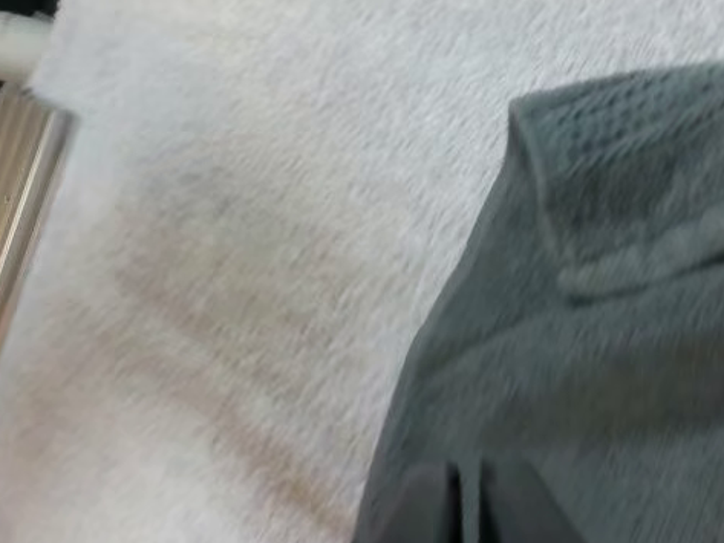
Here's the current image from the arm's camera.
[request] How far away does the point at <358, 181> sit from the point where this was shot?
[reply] 39.9 centimeters
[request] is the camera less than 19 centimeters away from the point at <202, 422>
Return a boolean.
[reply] false
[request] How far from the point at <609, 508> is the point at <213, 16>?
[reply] 33.3 centimeters
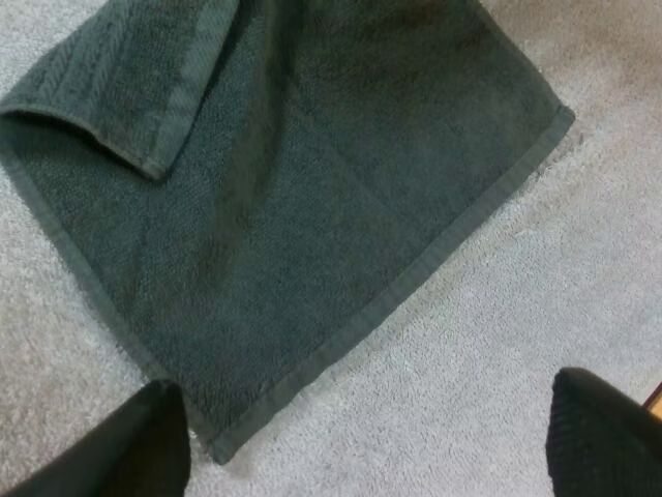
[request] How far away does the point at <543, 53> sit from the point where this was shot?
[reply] 39.1 centimeters
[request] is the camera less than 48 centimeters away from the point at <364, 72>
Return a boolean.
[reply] true
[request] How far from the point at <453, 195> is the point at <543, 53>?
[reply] 11.8 centimeters
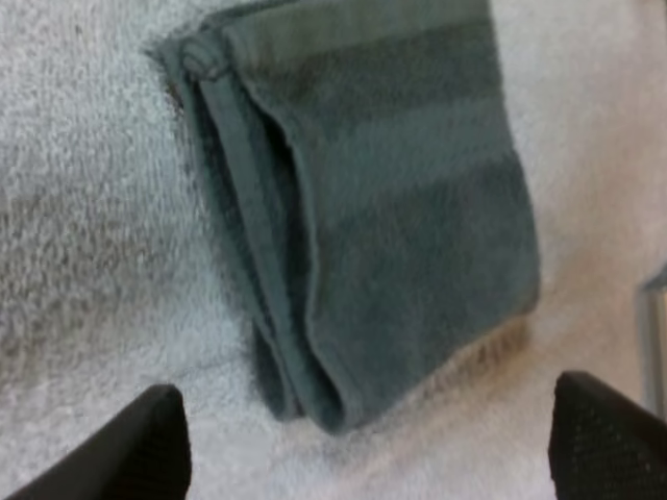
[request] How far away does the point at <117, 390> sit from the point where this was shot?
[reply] 16.8 centimeters
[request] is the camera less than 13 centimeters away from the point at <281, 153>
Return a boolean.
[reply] false
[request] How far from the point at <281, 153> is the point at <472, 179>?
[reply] 9.6 centimeters
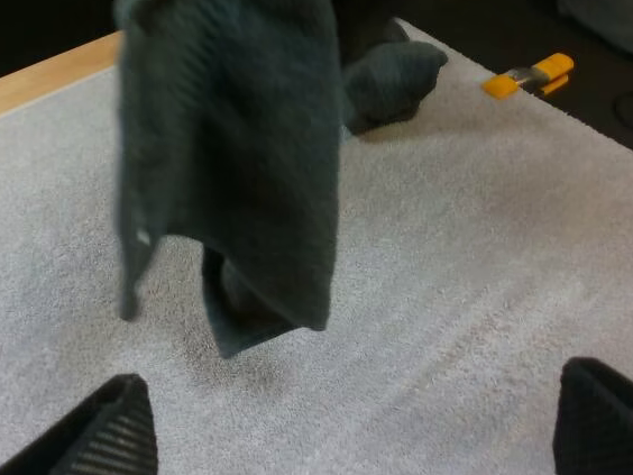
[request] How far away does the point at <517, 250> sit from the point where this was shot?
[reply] 54.1 centimeters
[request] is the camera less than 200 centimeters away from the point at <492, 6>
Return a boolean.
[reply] true
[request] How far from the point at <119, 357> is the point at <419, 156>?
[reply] 30.6 centimeters
